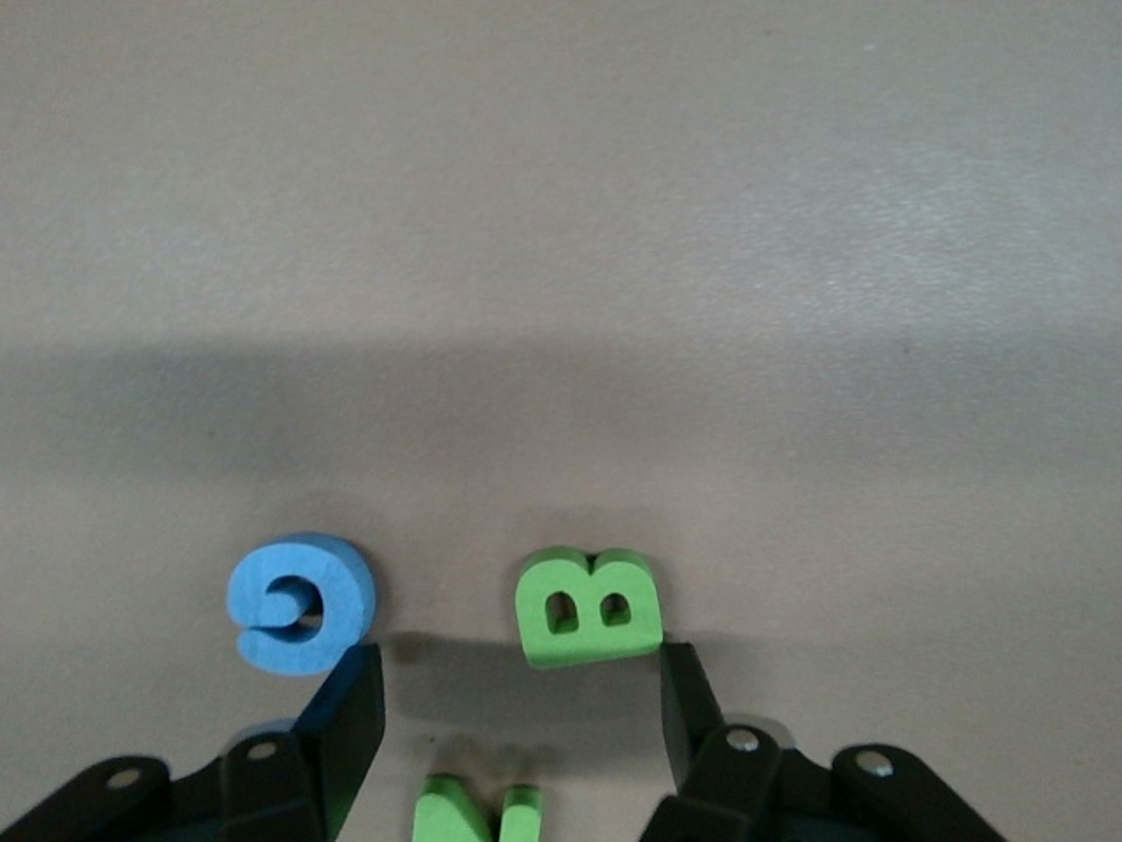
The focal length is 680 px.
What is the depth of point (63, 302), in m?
0.15
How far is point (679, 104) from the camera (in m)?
0.14
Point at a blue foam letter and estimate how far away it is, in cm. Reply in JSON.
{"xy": [277, 579], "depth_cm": 15.3}
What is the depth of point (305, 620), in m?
0.16
